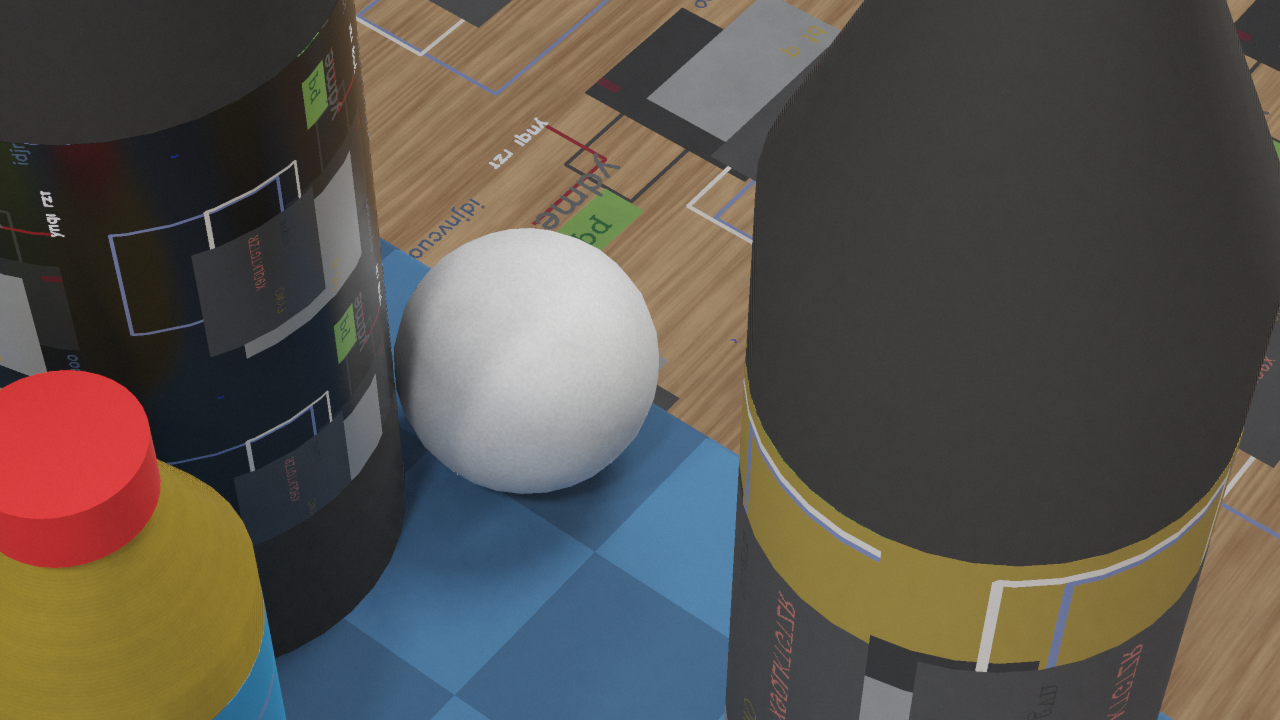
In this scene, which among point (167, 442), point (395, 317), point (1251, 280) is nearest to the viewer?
point (1251, 280)

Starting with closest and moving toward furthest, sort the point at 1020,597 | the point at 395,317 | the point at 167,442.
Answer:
the point at 1020,597 < the point at 167,442 < the point at 395,317

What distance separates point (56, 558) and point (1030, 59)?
0.179 m

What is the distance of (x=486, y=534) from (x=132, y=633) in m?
0.147

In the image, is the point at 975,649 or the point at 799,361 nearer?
the point at 799,361

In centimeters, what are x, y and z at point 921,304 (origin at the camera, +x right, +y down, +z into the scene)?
(3.7, -0.7, 33.4)

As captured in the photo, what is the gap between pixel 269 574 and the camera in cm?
51.0

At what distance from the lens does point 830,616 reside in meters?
0.389

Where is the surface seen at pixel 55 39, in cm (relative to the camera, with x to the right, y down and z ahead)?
(-9.0, -4.9, 39.3)

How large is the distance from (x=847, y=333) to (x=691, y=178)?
1506 millimetres

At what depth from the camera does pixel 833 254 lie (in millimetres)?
341

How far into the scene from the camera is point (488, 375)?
1.704ft

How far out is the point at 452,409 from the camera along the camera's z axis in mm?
524

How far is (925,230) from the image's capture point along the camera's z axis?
1.083 feet

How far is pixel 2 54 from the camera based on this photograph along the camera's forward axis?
0.395m

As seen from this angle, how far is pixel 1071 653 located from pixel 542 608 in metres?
0.178

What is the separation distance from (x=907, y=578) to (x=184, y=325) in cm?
14.6

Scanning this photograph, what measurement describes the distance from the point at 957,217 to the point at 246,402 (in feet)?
0.601

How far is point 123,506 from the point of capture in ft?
1.316

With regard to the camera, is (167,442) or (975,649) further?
(167,442)

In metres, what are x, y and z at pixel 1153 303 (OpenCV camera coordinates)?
(0.067, -0.007, 0.332)

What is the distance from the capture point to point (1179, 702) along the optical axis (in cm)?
155.8

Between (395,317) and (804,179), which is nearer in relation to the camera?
(804,179)
